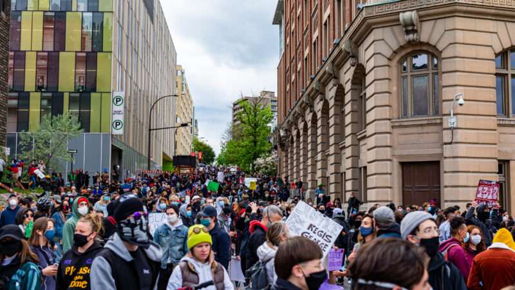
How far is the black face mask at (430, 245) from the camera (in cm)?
469.1
